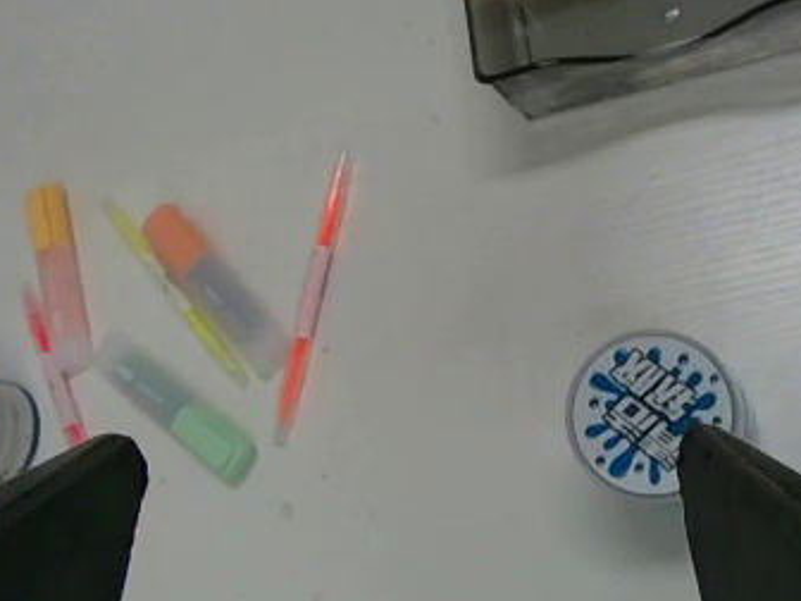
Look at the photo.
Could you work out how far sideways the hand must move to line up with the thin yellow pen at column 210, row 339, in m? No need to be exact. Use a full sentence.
The left/right gap between the gripper fingers and the thin yellow pen at column 210, row 339 measures 0.12 metres left.

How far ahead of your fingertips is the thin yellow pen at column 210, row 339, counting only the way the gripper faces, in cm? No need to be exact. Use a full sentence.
Measured along the approach axis, the fingertips are short of the thin yellow pen at column 210, row 339 by 24 centimetres.

